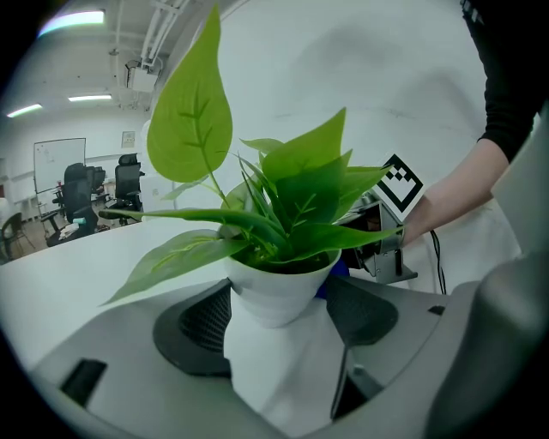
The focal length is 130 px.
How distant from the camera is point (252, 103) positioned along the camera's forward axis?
35.1 centimetres

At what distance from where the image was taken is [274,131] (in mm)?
328

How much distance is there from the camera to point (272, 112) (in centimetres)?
31.9

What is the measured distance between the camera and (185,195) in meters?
0.83

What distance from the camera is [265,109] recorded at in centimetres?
32.9

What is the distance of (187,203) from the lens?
0.84 m

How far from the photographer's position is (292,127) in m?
0.29

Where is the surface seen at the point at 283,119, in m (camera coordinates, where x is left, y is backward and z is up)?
(-0.021, -0.305, 0.268)

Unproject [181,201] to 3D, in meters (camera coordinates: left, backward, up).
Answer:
(0.764, -0.913, 0.135)

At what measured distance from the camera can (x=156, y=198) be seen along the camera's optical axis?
34.06 inches

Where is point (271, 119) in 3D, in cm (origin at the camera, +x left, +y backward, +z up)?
(1.3, -32.6, 28.7)

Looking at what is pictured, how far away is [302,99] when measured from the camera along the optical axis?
0.860ft
